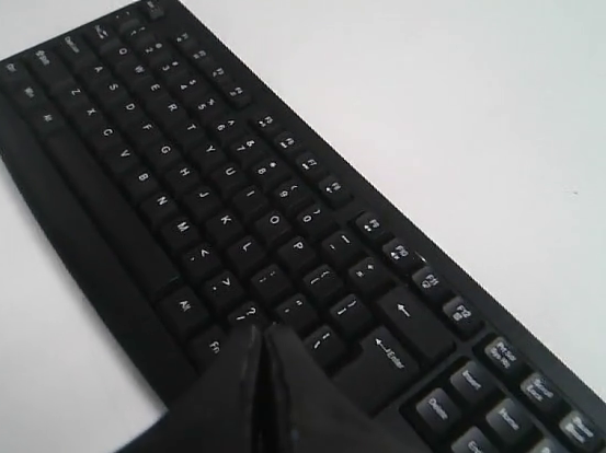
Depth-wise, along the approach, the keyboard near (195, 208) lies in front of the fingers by 15.3 cm.
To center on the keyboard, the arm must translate left.
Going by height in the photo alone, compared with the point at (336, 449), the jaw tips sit higher.
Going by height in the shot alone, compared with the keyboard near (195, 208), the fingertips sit lower.
